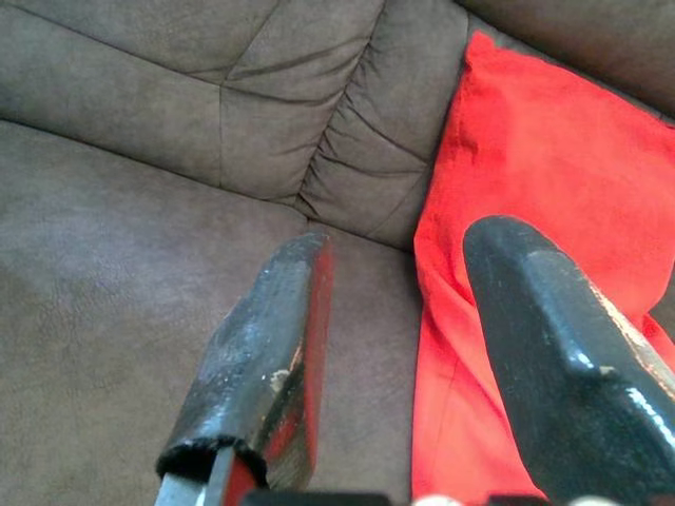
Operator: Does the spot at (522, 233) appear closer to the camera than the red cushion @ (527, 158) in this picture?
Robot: yes
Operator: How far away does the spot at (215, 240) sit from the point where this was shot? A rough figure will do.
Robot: 487 mm
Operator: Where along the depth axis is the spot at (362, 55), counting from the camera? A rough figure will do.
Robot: 529 mm
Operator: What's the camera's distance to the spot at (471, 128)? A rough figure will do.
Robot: 510 mm
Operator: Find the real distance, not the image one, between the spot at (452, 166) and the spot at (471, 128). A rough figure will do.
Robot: 49 mm
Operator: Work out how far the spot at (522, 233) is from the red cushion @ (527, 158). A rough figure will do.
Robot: 454 mm
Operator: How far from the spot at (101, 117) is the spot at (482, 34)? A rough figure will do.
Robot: 458 mm
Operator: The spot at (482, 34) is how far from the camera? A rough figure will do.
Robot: 515 mm
